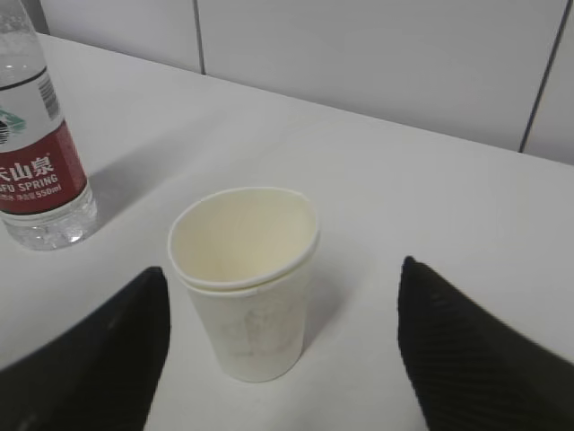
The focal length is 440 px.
After a horizontal flip of the picture, would the cup sit further to the left or right than the bottle at pixel (48, 211)? Left.
If the camera were centred on the bottle at pixel (48, 211) and should pan to centre the cup, which pan direction would be an error, right or left? Left.
